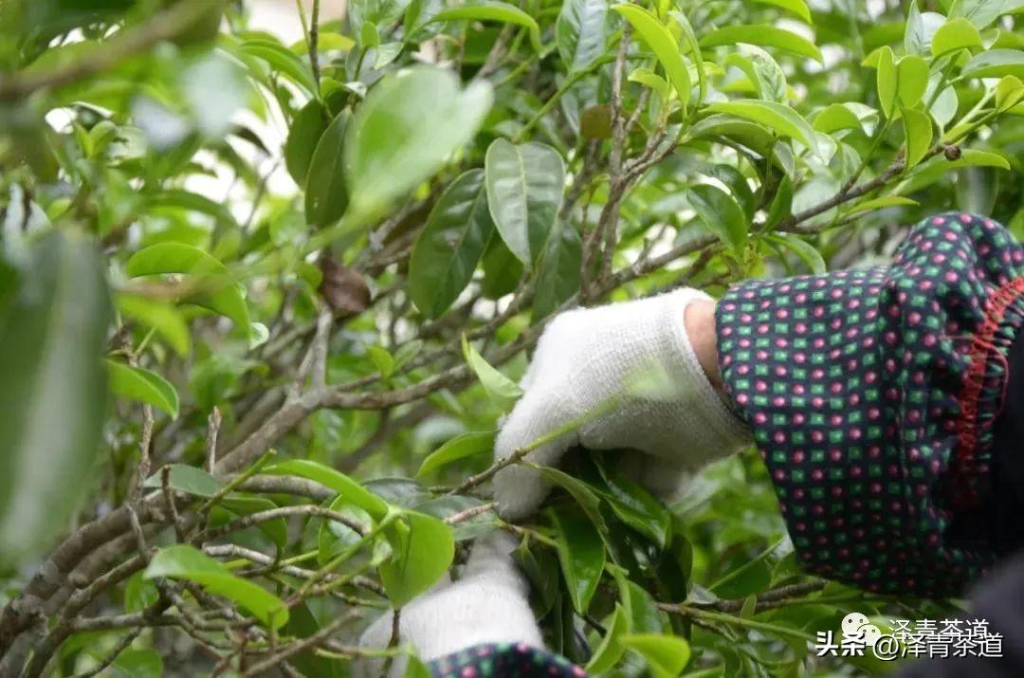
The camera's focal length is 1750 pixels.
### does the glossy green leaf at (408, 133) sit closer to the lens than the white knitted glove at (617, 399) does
Yes.

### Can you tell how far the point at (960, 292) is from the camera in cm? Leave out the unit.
87.1

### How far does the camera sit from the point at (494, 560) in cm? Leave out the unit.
93.4

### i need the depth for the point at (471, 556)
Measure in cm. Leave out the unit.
94.7

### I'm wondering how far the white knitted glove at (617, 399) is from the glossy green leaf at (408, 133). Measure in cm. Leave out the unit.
25.8

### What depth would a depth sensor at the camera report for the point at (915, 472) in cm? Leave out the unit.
85.9

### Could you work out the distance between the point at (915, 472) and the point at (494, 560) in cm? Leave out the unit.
22.7

